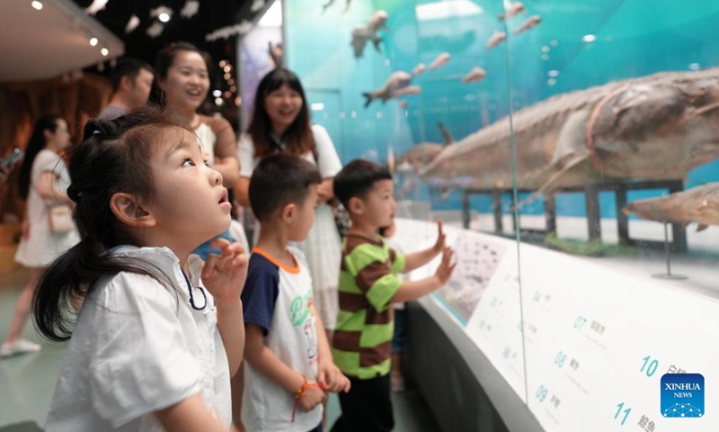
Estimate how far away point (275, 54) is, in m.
4.52
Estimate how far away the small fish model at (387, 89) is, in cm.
375.6
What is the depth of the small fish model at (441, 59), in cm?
297.1
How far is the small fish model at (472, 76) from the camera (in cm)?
257.2
